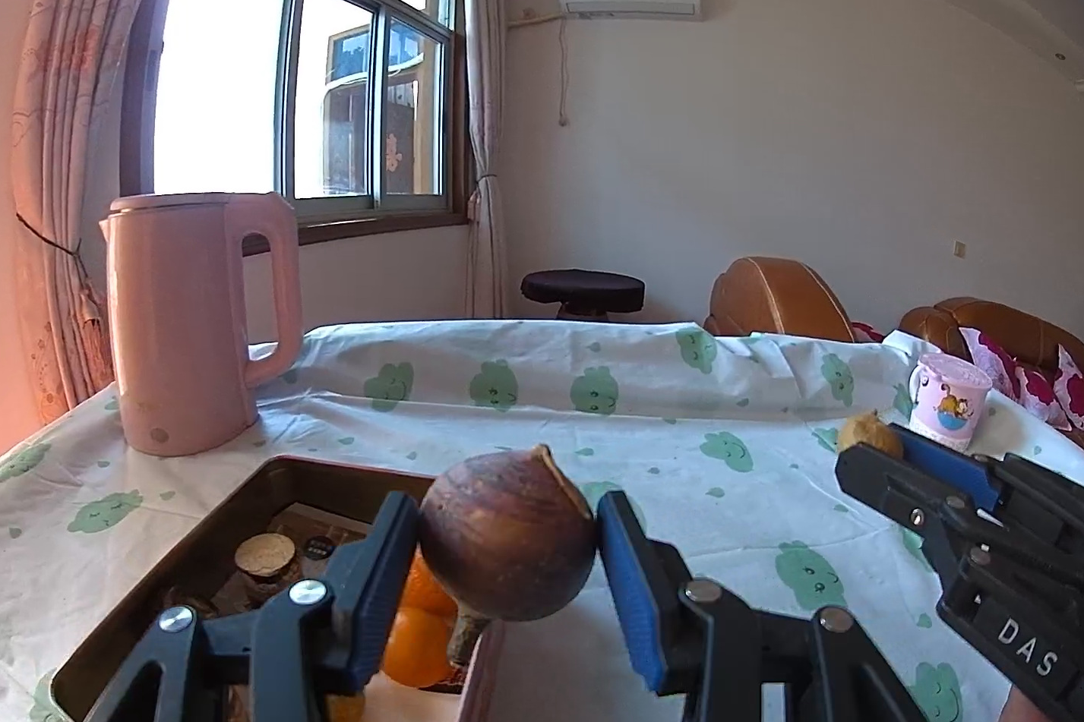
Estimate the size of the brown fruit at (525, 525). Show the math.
True size: about 4.2 cm
Edge pixels: (436, 578), (580, 494)
Size in pixels = sqrt((580 - 436)^2 + (578 - 494)^2) = 167 px
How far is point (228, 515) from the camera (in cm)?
20.8
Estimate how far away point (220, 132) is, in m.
1.010
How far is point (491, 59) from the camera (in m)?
1.964
